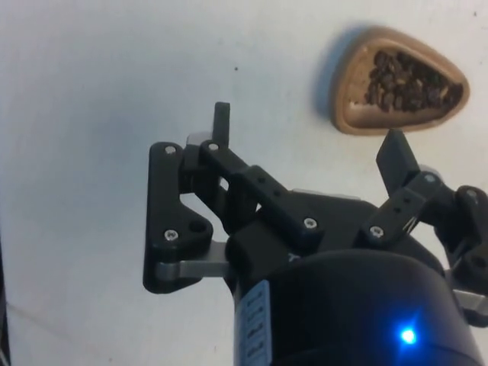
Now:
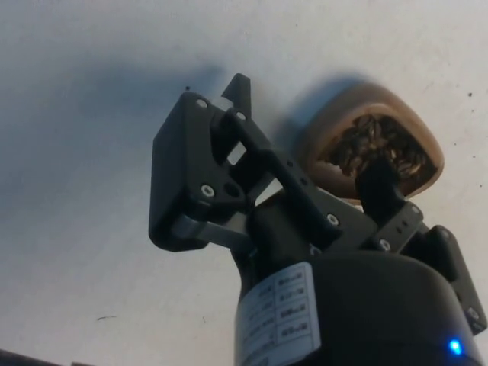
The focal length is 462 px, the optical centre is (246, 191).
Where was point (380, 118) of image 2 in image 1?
[395, 54]
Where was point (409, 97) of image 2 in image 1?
[418, 31]
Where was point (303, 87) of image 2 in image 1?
[322, 45]
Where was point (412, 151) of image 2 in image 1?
[435, 76]
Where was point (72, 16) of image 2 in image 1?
[148, 38]
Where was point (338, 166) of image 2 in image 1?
[375, 105]
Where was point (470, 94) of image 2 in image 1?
[475, 14]
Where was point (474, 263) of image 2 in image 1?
out of view
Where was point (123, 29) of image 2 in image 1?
[181, 38]
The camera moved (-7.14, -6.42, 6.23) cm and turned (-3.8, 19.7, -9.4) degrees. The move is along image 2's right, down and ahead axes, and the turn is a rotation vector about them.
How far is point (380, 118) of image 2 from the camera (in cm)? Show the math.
Same point in image 1: (395, 54)
Lens distortion: small
Without the rotation = (395, 54) rotated by (3.8, -19.7, 9.4) degrees = (255, 41)
Parallax in x = 255 - 380 = -125 px
Pixels from centre = 255 - 246 = 9 px
Depth = (focal length * move right - pixels from centre * move ahead) / parallax = (462 * (-7.14) - 9 * 6.23) / (-125) = (-3298.68 - 56.07) / (-125) = -3354.75 / (-125) = 26.8 cm
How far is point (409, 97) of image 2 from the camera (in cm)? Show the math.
Same point in image 1: (418, 31)
Lens distortion: small
Without the rotation = (418, 31) rotated by (3.8, -19.7, 9.4) degrees = (279, 25)
Parallax in x = 279 - 409 = -130 px
Pixels from centre = 279 - 246 = 33 px
Depth = (focal length * move right - pixels from centre * move ahead) / parallax = (462 * (-7.14) - 33 * 6.23) / (-130) = (-3298.68 - 205.59) / (-130) = -3504.27 / (-130) = 27.0 cm
